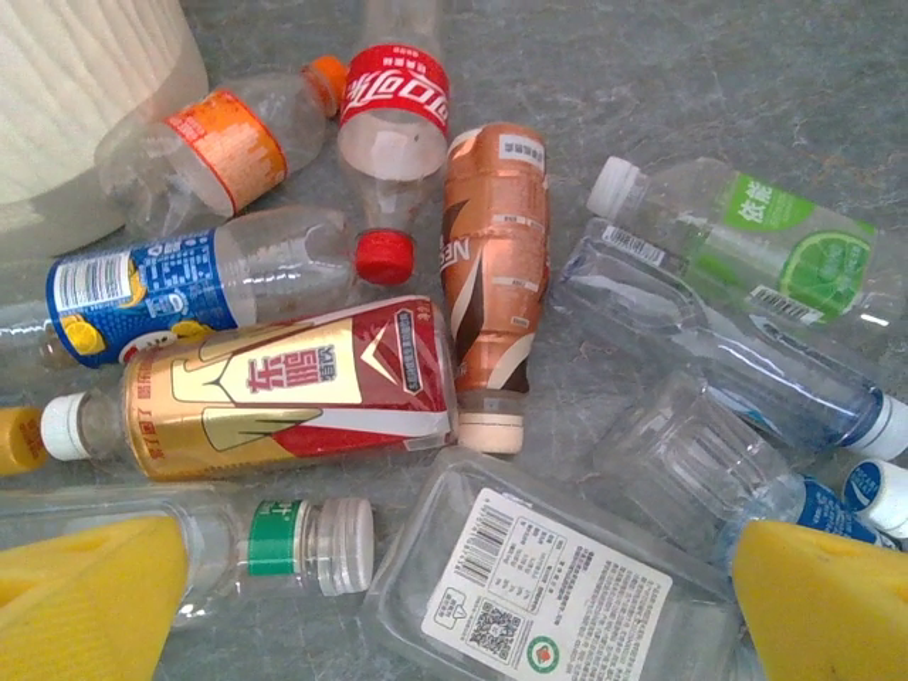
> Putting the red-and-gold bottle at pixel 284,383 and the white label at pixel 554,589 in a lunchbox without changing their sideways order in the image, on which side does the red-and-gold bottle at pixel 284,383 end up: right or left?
left
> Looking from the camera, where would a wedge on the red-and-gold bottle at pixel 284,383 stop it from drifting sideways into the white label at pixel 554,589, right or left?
right
